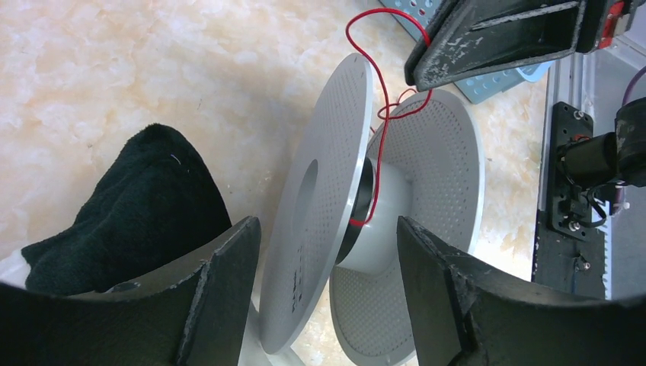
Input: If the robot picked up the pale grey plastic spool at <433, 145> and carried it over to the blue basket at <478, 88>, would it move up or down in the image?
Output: Up
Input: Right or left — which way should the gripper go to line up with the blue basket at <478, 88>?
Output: Right
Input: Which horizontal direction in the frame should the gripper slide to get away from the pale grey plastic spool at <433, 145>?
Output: Left
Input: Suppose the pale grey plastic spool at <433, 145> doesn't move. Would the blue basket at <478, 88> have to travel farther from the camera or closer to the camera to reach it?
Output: Closer
